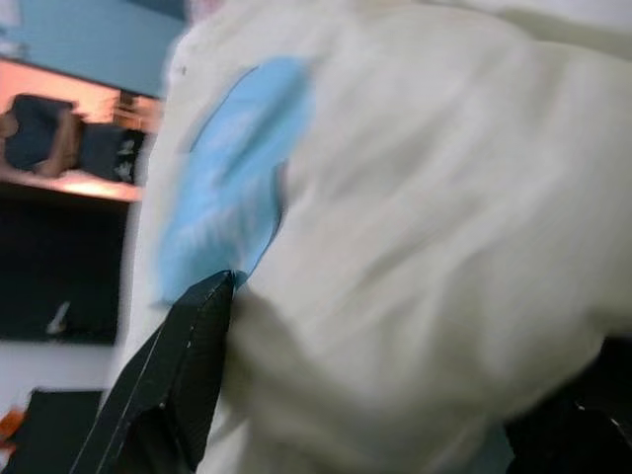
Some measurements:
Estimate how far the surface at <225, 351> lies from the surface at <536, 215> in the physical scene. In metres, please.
0.073 m

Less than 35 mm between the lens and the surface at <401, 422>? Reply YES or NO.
NO

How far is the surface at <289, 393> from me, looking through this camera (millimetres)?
86 mm

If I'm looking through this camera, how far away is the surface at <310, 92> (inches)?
4.3 in

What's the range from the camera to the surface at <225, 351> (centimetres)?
9.8 cm

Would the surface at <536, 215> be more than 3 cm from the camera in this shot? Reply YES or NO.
YES

